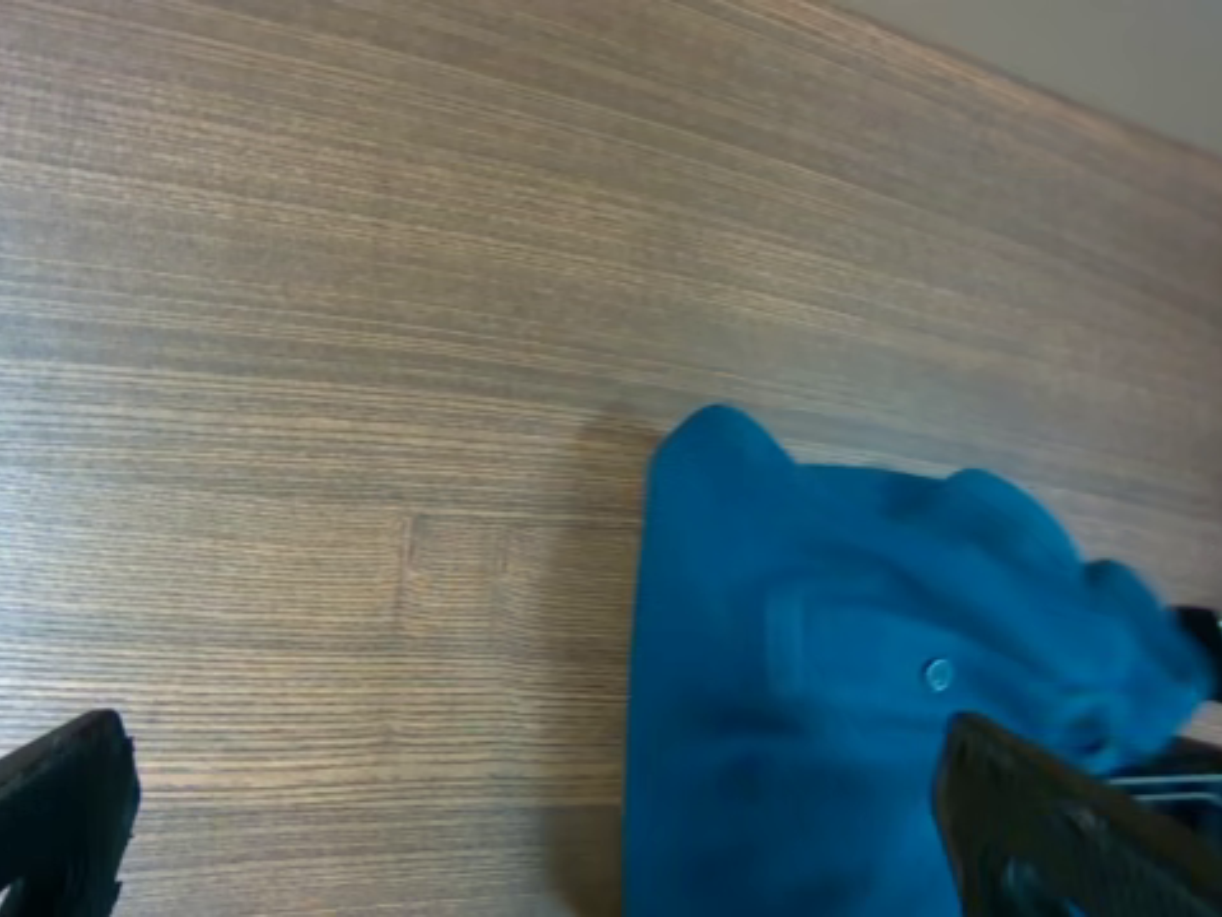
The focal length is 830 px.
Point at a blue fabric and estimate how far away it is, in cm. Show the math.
Position in the image: (831, 574)
Edges: (632, 659), (1206, 686)
Apparent size = sqrt((1206 - 632)^2 + (686 - 659)^2) = 575 px
True size ≈ 23.0 cm
Distance from the camera = focal length * true size / apparent size = 830 * 23.0 / 575 = 33.2 cm
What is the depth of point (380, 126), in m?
0.322
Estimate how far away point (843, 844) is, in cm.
29.1
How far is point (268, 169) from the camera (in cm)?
30.4
